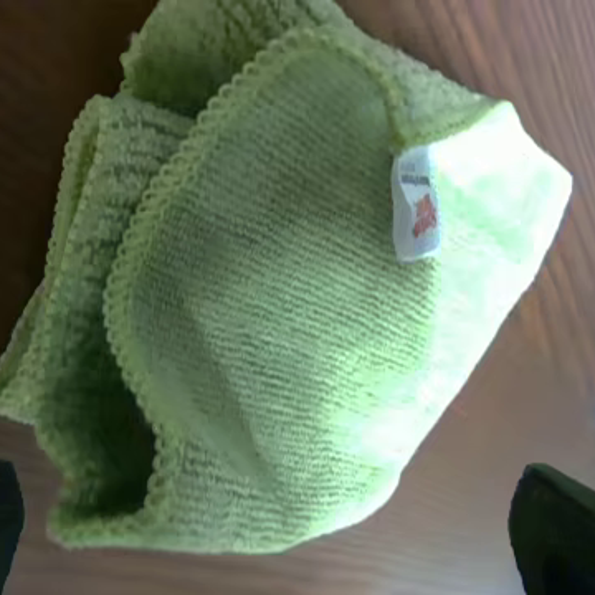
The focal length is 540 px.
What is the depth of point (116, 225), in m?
0.10
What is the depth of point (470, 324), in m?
0.16
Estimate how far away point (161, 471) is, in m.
0.09
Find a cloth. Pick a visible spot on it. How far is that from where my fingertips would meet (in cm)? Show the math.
Where the fingertips would meet: at (254, 488), depth ≈ 9.5 cm
Cloth: at (232, 389), depth ≈ 11.3 cm
Forward = object depth − fingertip depth = 11.3 − 9.5 = 1.8 cm
Right of the fingertips ≈ -0.5 cm
Down from the fingertips ≈ -1.5 cm
Total distance = √(forward² + right² + down²) = √(1.8² + (-0.5)² + (-1.5)²) = 2.4 cm
